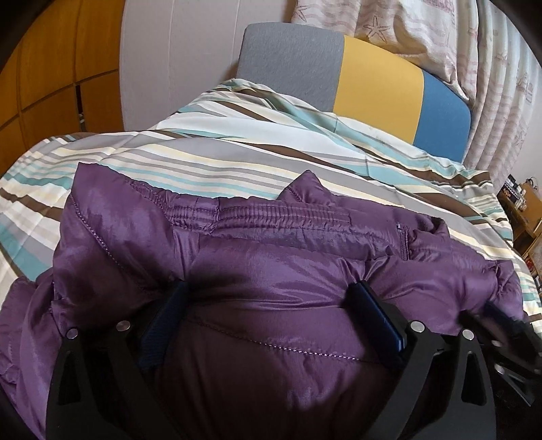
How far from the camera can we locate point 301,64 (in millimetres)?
587

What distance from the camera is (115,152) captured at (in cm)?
24.4

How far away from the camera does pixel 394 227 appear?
147mm

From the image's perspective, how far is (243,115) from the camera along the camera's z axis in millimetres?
461

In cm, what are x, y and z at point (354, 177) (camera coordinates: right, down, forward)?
(12.6, -7.4, 29.4)

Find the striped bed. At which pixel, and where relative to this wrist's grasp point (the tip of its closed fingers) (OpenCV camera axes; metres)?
(237, 159), offset (-0.044, -0.122, 0.133)

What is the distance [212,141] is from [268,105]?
1.297 feet

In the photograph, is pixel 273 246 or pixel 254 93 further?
pixel 254 93

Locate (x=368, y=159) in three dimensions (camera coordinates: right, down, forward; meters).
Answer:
(0.197, -0.137, 0.381)

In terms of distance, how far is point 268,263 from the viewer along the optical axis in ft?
0.35

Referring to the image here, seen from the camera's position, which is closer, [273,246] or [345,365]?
[345,365]

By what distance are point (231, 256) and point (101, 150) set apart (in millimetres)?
331

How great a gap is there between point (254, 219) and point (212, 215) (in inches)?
1.09

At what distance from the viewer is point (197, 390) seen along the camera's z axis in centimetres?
6.1

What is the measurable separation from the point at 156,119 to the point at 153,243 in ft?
4.56

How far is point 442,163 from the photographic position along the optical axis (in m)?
0.67

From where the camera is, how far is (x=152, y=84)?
0.92m

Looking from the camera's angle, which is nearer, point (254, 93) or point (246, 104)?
point (246, 104)
